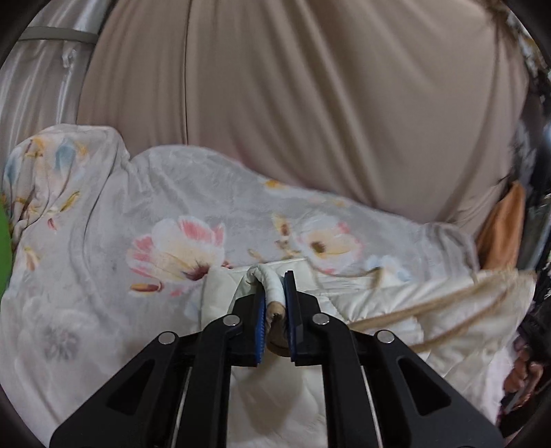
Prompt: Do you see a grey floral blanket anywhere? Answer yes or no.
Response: yes

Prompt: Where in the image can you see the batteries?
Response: batteries not visible

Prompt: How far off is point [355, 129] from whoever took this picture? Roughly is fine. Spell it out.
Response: forty-eight centimetres

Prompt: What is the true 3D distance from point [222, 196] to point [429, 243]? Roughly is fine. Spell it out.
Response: sixty-eight centimetres

